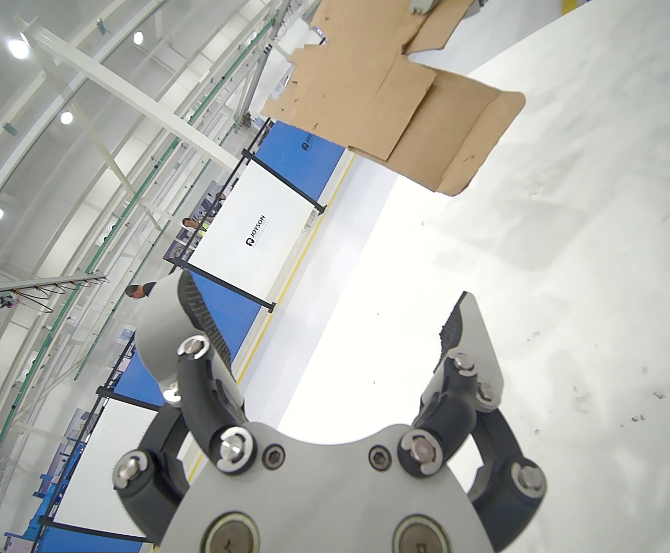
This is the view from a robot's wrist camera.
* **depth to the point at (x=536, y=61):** 0.38m
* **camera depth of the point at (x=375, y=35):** 0.19m
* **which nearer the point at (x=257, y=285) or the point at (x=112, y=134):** the point at (x=257, y=285)
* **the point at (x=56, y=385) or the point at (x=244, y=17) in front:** the point at (x=56, y=385)
